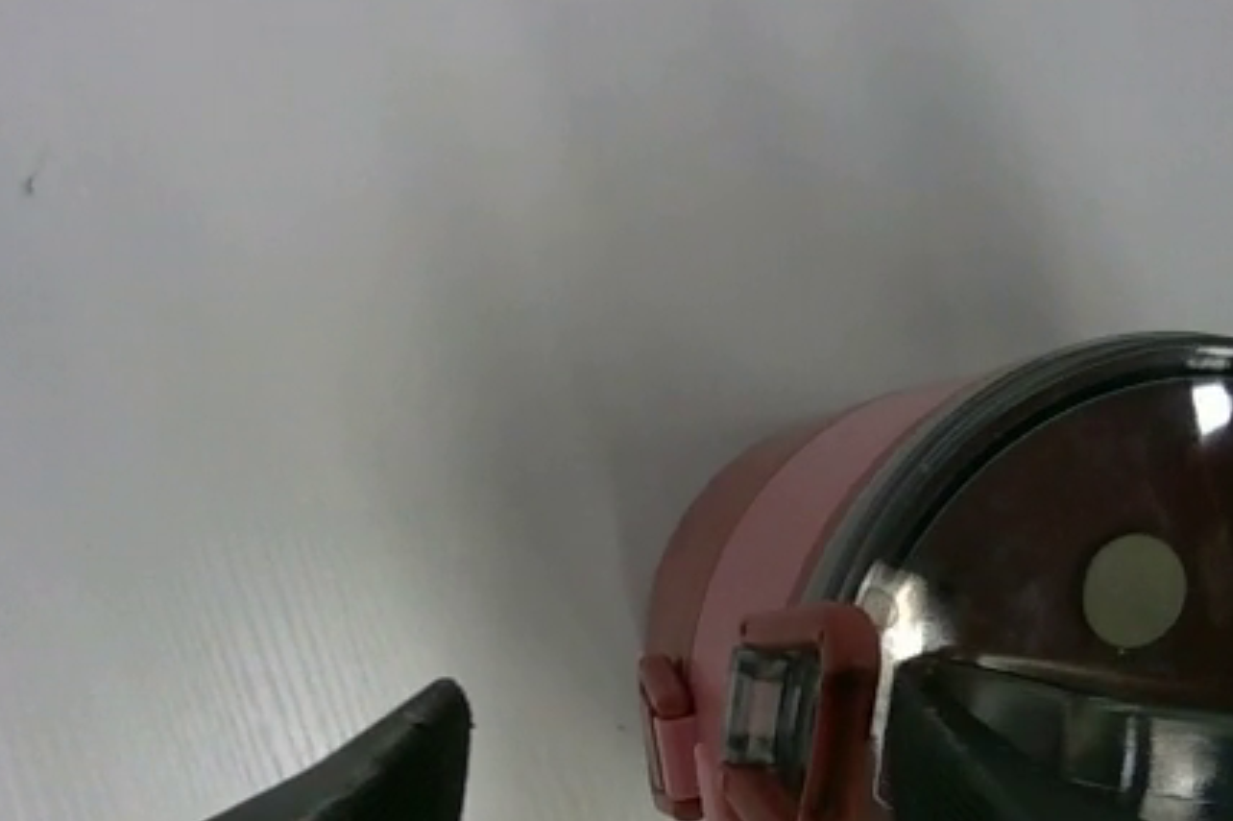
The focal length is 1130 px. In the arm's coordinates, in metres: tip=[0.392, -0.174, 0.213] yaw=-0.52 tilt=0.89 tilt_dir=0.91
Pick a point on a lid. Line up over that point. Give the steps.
Lid: at (1217, 528)
Where the gripper would land: (563, 621)
Offset right in the image: about 0.108 m
Offset up in the image: about 0.024 m
Image right, in the arm's axes = (cos(yaw), sin(yaw)) = (cos(-0.52), sin(-0.52)) = (0.868, -0.497)
Image up, in the arm's axes = (-sin(yaw), cos(yaw)) = (0.497, 0.868)
Move = offset right * image right + offset up * image up = 0.108 * (0.868, -0.497) + 0.024 * (0.497, 0.868) = (0.106, -0.033) m
Goal = tip + move = (0.392, -0.174) + (0.106, -0.033) = (0.498, -0.207) m
Length of the move = sqrt(0.106^2 + (-0.033)^2) = 0.111 m
Lined up to begin with (within 0.02 m)? 0.111 >= 0.02, so no
